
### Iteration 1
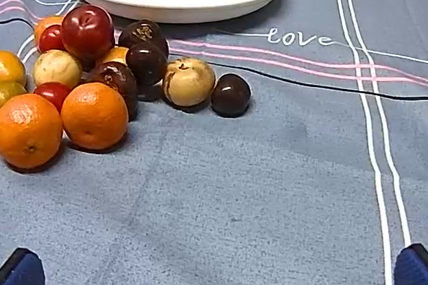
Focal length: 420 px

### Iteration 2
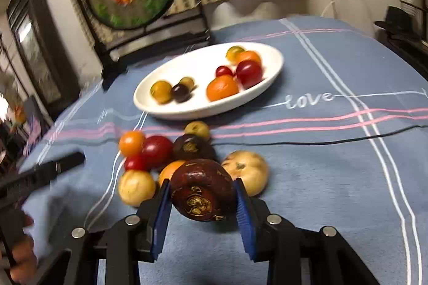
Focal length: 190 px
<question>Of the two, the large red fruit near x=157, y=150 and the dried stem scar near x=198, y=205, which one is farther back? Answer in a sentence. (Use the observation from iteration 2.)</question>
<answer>The large red fruit is deeper.</answer>
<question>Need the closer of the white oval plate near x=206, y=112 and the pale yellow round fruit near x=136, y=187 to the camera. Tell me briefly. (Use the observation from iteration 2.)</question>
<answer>Should be the pale yellow round fruit.</answer>
